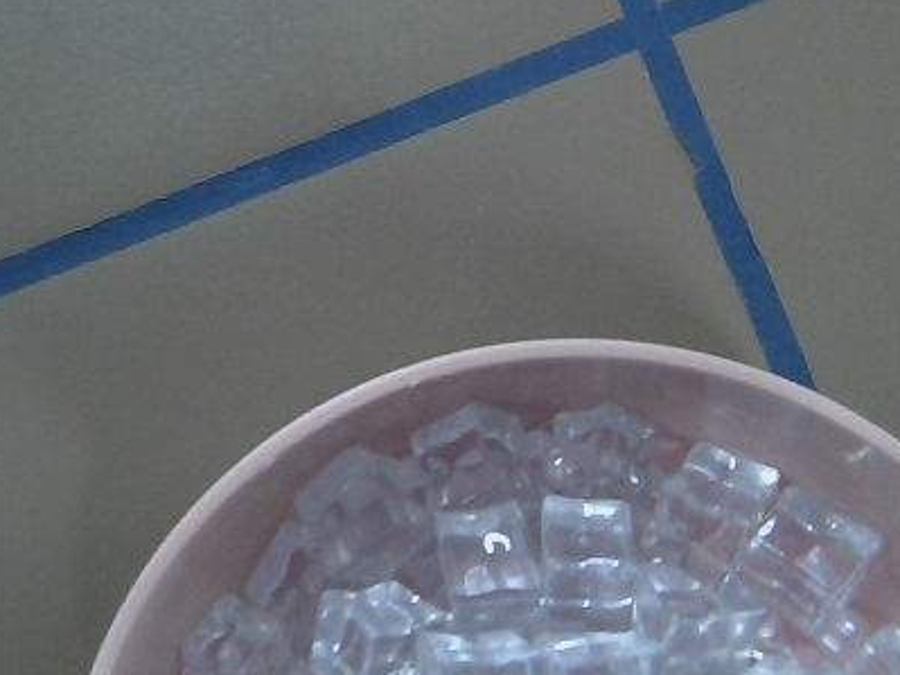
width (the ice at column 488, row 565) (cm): 2
